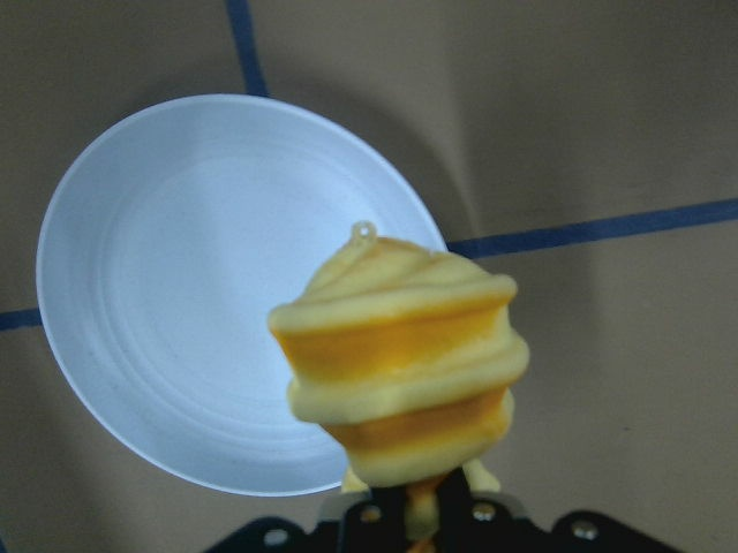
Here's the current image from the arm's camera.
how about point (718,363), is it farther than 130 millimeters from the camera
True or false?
True.
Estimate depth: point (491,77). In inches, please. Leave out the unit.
9.3
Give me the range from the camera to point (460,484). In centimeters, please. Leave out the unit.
12.8
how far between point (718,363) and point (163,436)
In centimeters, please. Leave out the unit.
29.0
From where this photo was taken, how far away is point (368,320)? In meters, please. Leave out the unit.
0.106
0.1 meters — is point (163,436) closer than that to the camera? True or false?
False.
